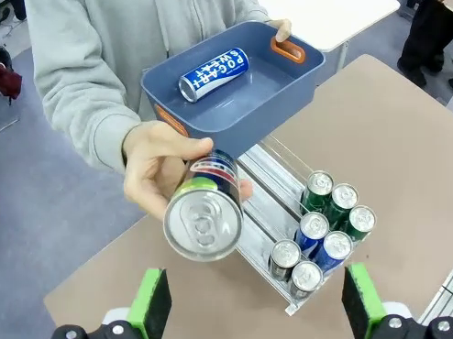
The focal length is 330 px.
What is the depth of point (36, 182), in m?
1.724
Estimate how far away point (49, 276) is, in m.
1.440
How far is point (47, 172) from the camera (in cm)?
176.6
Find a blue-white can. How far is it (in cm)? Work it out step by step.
Pixel: (215, 73)
Endpoints: (206, 62), (220, 85)
Apparent span = √((220 - 206)² + (85 - 62)²) = 27 px
True span ≈ 4.9 cm
Depth = focal length · true span / apparent span = 330 · 4.9 / 27 = 59.9 cm
